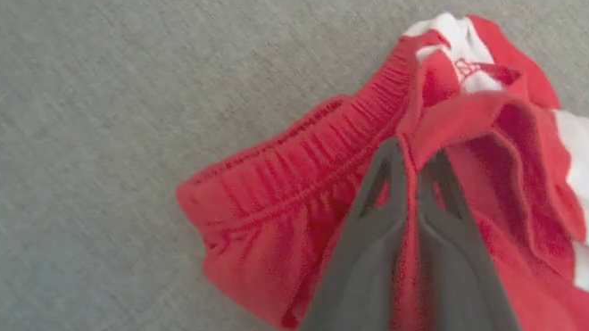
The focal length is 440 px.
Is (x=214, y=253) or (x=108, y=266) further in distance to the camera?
(x=108, y=266)

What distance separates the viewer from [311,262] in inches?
5.16

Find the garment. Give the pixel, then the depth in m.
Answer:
(269, 218), 0.135 m

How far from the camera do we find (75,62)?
16.9 cm

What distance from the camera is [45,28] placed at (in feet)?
0.554

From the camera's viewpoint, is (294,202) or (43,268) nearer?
(294,202)

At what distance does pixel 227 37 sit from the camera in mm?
169

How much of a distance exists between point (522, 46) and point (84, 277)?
0.189 m

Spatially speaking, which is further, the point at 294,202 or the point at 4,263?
the point at 4,263

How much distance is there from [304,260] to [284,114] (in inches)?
2.34

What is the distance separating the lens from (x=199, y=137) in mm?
168

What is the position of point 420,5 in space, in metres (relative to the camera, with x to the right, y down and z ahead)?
(0.052, -0.067, 0.174)

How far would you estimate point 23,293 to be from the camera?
6.68 inches

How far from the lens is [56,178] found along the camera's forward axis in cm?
16.8

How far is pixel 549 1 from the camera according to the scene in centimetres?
17.9

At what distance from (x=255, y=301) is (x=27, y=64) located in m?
0.113

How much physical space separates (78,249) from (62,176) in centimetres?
2.5

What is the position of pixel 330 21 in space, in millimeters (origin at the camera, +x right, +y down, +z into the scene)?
(14, -57, 171)
